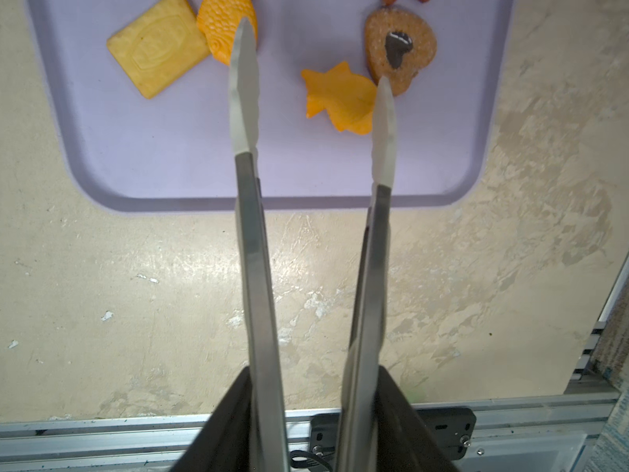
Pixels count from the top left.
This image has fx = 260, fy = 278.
Need depth of the point at (x=428, y=109) from the camera.
[a] 68 cm
[b] 38 cm
[c] 21 cm
[c]
Tell me which of the point at (x=39, y=418) and the point at (x=354, y=178) is more distant from the lens.
[a] the point at (x=39, y=418)
[b] the point at (x=354, y=178)
[a]
Depth of the point at (x=225, y=316) from the viewer?
[a] 17 cm
[b] 25 cm
[b]
How far into the scene is the point at (x=601, y=246), counting from the camera?
[a] 58 cm
[b] 28 cm
[c] 6 cm
[d] 13 cm
[b]
Under 10 cm from the camera, the point at (x=614, y=245)?
[a] Yes
[b] No
[b]
The point at (x=225, y=316) to the point at (x=354, y=178), how far?
[a] 2 cm
[b] 4 cm
[c] 16 cm
[d] 8 cm
[c]
Tell me the distance from the viewpoint to the point at (x=144, y=427).
[a] 28 cm
[b] 39 cm
[c] 55 cm
[a]
